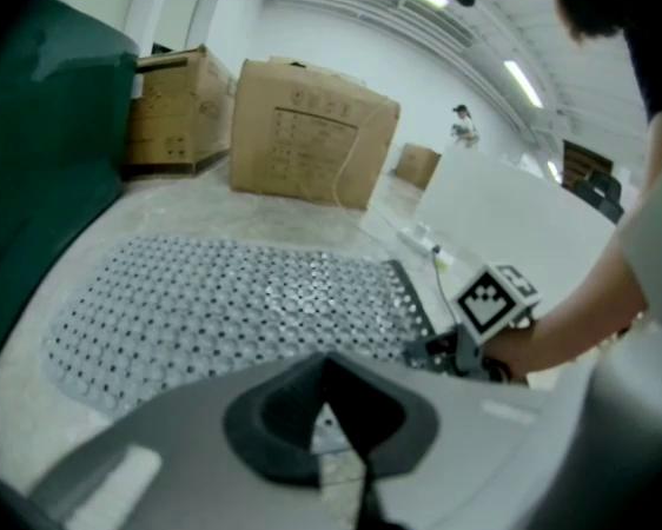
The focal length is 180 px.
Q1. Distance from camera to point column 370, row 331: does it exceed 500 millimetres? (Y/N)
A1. N

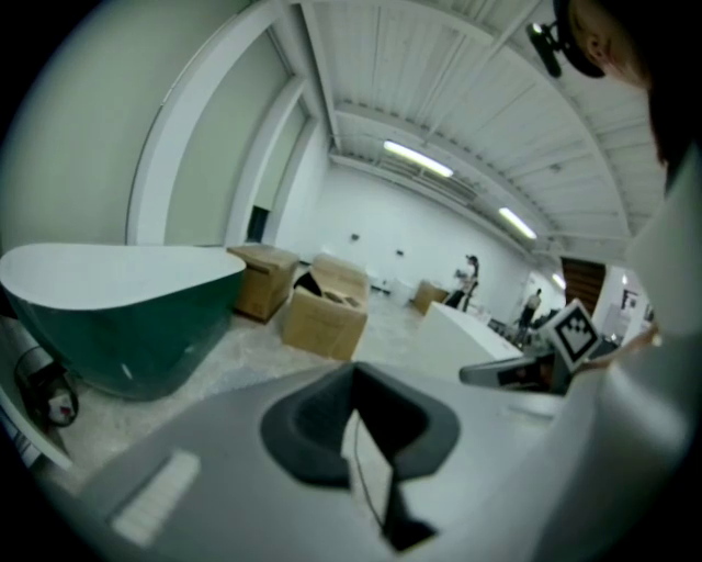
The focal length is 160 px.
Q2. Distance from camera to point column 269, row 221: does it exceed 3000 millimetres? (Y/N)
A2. N

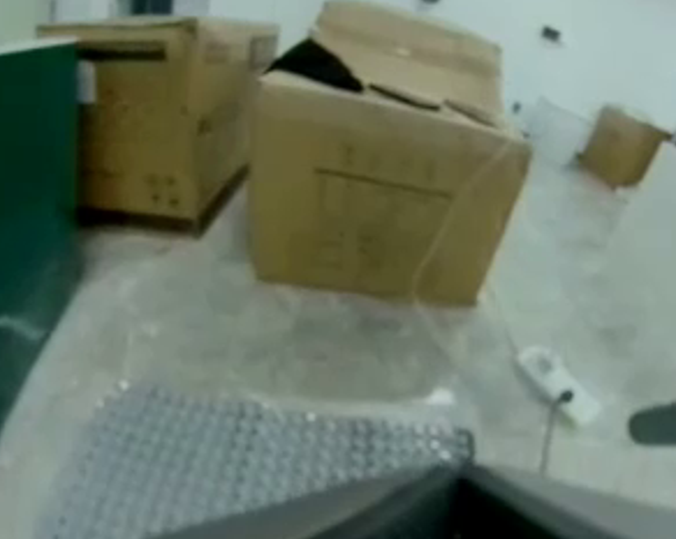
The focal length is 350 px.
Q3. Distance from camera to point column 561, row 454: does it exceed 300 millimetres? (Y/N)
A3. Y

